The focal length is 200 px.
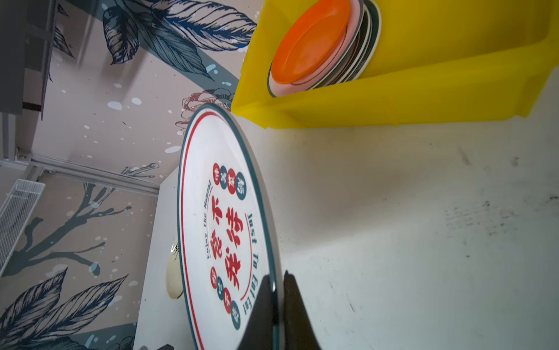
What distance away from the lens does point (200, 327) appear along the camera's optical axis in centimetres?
18.4

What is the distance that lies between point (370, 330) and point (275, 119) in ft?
0.977

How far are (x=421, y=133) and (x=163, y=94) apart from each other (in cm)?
59.2

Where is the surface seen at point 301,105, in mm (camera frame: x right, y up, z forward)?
(30, 79, 248)

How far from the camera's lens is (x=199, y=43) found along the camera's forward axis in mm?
447

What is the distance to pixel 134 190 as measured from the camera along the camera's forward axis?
0.819m

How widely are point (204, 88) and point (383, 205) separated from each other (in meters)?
0.510

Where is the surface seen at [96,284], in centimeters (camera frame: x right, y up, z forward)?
(-59.2, -34.0, 64.1)

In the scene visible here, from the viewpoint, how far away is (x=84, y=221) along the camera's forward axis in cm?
67.7

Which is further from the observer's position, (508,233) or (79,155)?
(79,155)

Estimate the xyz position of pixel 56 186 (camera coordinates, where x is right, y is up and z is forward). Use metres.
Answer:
(-0.745, -0.043, 0.661)

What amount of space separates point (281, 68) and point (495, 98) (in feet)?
0.930

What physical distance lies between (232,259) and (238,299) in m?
0.027

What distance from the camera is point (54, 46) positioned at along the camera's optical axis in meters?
0.414

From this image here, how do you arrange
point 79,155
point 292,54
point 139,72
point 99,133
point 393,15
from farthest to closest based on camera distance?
point 79,155 → point 99,133 → point 139,72 → point 292,54 → point 393,15

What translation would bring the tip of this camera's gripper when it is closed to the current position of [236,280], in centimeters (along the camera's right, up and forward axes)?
(-3.1, -2.4, 5.1)

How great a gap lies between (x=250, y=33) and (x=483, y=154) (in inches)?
17.97

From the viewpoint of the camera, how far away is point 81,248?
647mm

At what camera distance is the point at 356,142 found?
0.920 feet

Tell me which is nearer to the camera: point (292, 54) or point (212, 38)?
point (292, 54)

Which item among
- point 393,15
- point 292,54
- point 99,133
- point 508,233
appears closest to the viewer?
point 508,233

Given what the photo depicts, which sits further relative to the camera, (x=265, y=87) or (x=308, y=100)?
(x=265, y=87)

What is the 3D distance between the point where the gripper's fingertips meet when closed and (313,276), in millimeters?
199

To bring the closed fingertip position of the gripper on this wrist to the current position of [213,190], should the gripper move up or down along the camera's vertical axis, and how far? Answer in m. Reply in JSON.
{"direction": "up", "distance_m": 0.036}

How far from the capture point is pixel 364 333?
213 mm

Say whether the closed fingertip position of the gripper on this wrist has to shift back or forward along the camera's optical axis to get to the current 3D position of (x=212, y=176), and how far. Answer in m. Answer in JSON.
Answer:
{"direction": "forward", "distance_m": 0.079}

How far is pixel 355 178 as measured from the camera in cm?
26.8
